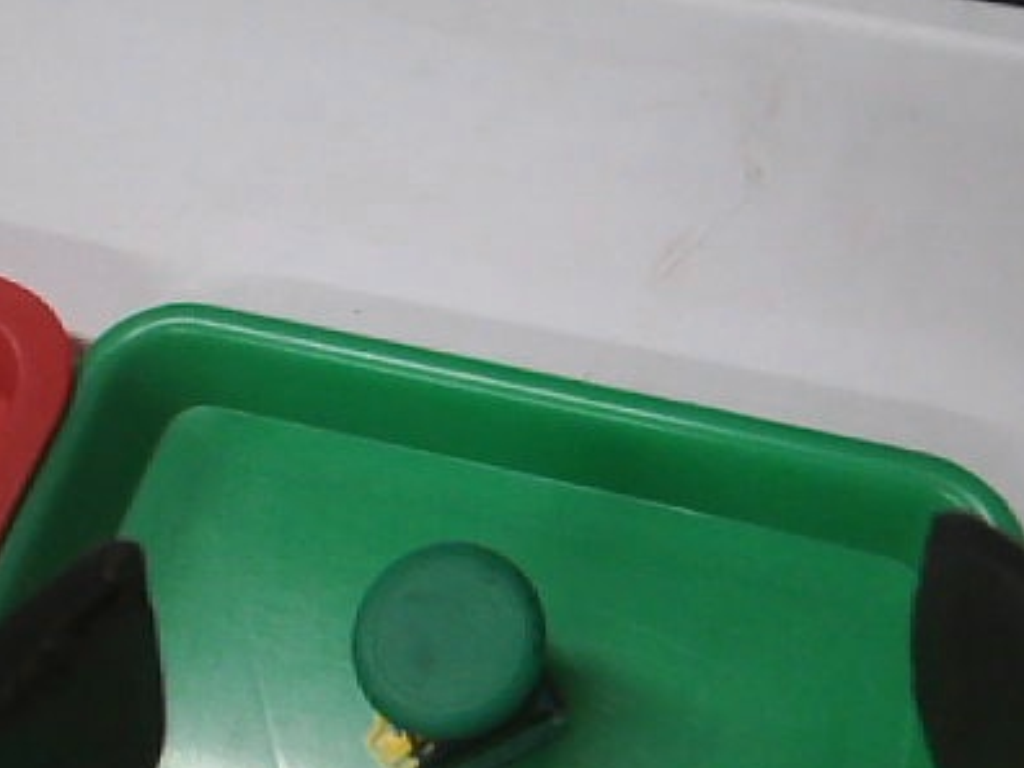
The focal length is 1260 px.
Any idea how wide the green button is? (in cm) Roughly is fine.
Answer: roughly 4 centimeters
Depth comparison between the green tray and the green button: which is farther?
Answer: the green tray
